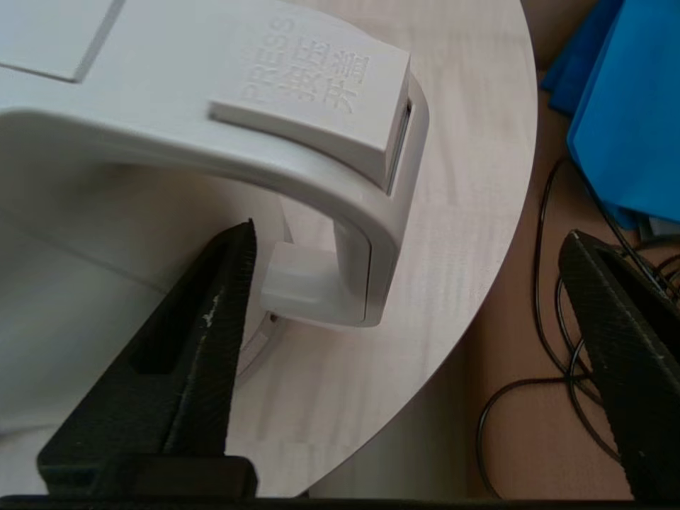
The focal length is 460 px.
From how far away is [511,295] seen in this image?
0.538 meters

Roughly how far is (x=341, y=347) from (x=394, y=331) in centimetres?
2.8

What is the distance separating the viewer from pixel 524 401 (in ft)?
1.646

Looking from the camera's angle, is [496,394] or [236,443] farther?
[496,394]

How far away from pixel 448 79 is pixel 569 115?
0.434 metres

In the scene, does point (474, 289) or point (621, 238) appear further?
point (621, 238)

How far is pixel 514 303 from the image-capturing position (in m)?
0.536

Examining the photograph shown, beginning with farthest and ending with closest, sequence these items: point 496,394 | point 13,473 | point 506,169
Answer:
point 496,394 → point 506,169 → point 13,473

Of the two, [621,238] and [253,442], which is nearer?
[253,442]

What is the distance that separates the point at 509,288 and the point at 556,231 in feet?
0.338

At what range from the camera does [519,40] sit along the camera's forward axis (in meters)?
0.291

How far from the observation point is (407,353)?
0.233m

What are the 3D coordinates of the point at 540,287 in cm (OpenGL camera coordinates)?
(24.7, -4.0, -54.1)

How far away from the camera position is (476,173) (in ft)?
0.863

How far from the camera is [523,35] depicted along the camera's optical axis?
293mm

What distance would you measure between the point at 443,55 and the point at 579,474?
46.6cm

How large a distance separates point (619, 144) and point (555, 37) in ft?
0.829

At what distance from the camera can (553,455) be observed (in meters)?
0.487

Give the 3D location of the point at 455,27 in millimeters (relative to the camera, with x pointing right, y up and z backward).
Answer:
(76, 150, -294)

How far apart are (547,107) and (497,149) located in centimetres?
45.0

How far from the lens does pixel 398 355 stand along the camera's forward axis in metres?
0.233

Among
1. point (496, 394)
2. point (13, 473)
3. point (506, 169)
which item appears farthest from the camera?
point (496, 394)

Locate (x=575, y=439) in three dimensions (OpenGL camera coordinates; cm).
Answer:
(26.7, -20.9, -49.1)
